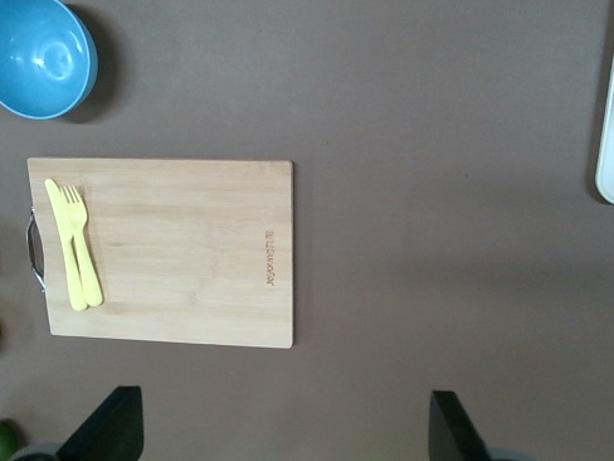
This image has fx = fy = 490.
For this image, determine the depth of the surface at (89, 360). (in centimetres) 67.8 cm.
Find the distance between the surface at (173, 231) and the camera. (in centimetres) 60.7 cm.
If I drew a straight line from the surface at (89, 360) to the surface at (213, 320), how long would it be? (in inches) 7.8 in.
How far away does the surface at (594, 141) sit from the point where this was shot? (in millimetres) 545 mm.
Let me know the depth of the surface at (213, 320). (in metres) 0.631 m.
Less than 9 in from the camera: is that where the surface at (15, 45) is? No.
